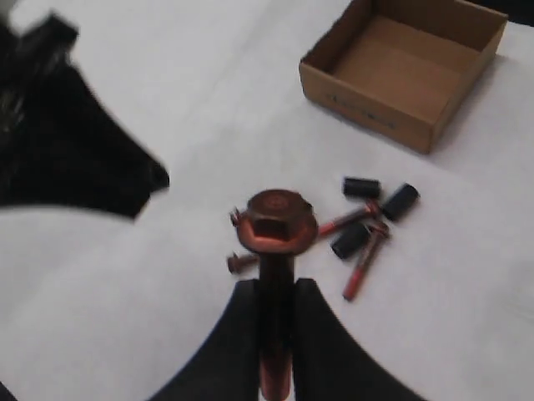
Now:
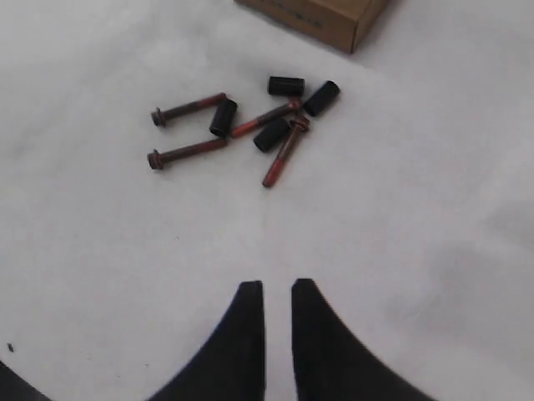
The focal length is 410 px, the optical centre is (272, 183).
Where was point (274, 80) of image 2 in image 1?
[349, 182]
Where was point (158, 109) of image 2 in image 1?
[236, 211]
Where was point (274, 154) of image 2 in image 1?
[353, 263]
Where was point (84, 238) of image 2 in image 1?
[164, 344]
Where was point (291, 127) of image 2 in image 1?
[370, 233]
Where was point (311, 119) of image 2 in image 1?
[390, 224]
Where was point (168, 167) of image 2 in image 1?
[246, 271]
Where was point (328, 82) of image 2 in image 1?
[406, 185]
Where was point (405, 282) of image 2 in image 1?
out of view
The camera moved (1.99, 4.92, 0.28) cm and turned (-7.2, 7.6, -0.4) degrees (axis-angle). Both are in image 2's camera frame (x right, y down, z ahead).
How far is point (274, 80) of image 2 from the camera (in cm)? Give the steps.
Match in image 1: (349, 182)
Lens distortion: small
Corrected for the turn = (349, 182) rotated by (7.2, -7.6, 0.4) degrees = (294, 131)
Parallax in y = 131 - 80 = 51 px
Pixels from centre = 131 - 183 = -52 px
Depth = (focal length * move down - pixels from centre * move ahead) / parallax = (410 * 4.92 - (-52) * 0.28) / 51 = (2017.2 - (-14.56)) / 51 = 2031.76 / 51 = 39.8 cm
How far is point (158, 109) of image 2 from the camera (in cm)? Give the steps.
Match in image 1: (236, 211)
Lens distortion: small
Corrected for the turn = (236, 211) rotated by (7.2, -7.6, 0.4) degrees = (180, 159)
Parallax in y = 159 - 109 = 50 px
Pixels from centre = 159 - 183 = -24 px
Depth = (focal length * move down - pixels from centre * move ahead) / parallax = (410 * 4.92 - (-24) * 0.28) / 50 = (2017.2 - (-6.72)) / 50 = 2023.92 / 50 = 40.5 cm
